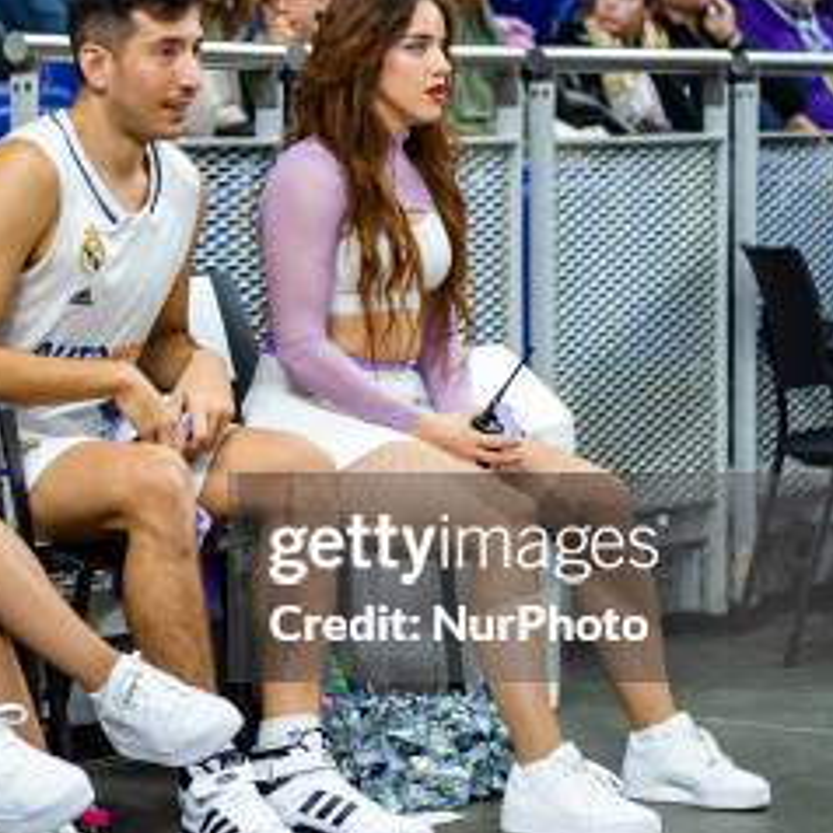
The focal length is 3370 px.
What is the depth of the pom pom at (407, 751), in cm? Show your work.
Edges: (331, 750), (508, 750)
Actual size ≈ 32.1 cm
Apparent size = 508 − 331 = 177 px
Depth = focal length × actual size / apparent size = 3370 × 32.1 / 177 = 611.2 cm
